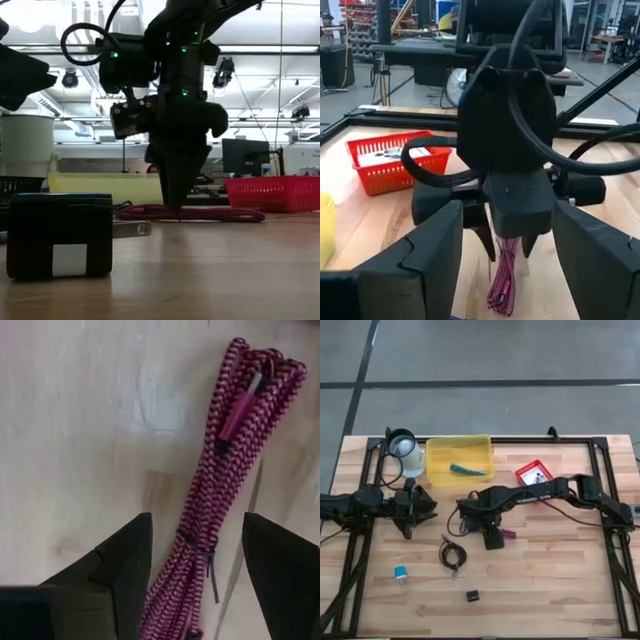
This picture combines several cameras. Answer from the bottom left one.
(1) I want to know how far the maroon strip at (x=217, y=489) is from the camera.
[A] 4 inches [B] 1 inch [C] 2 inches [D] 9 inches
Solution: [A] 4 inches
